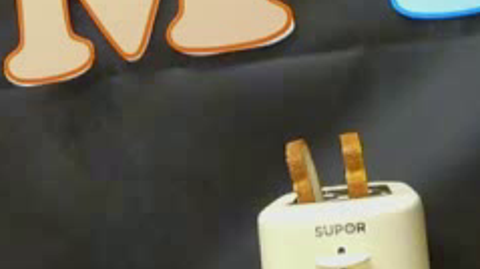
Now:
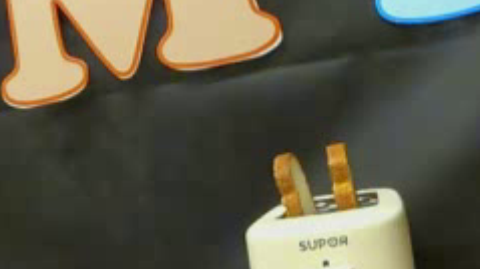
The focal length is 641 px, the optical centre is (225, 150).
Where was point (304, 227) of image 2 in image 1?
[319, 213]
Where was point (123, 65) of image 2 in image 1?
[131, 47]
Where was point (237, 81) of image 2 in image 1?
[246, 68]
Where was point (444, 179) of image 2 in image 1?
[450, 177]
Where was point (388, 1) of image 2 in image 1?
out of view
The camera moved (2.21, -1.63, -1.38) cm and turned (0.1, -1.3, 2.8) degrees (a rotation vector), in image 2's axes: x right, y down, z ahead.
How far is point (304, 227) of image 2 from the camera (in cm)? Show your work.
In image 1: (319, 213)
Lens distortion: too large to triangulate
Depth ≈ 46.7 cm
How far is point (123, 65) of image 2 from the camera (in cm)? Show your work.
In image 1: (131, 47)
Lens distortion: too large to triangulate
Depth ≈ 81.9 cm
